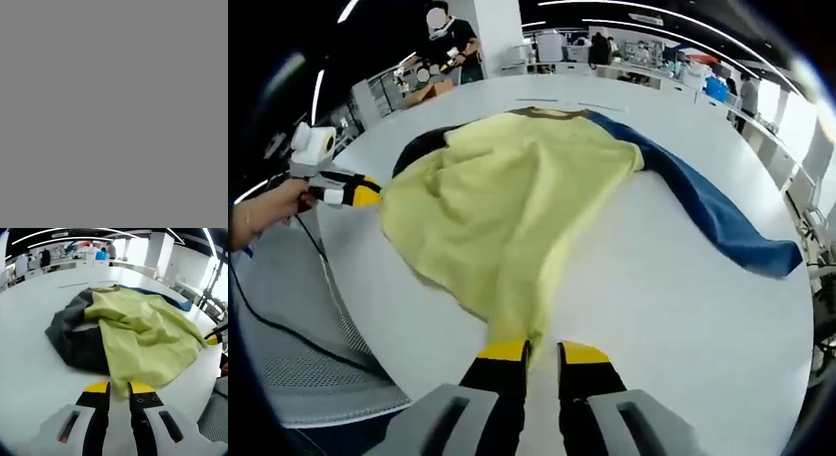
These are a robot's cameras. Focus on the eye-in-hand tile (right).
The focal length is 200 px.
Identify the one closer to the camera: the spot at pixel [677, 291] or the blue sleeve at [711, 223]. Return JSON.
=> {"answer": "spot at pixel [677, 291]"}
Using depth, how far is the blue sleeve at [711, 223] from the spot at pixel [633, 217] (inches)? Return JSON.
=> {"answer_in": 3.8}
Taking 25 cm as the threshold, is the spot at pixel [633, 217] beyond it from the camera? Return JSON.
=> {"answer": false}
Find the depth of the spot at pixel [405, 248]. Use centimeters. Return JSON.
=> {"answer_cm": 17.1}
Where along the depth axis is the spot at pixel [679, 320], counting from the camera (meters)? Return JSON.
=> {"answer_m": 0.109}
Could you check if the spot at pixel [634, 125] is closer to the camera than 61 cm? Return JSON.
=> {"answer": true}
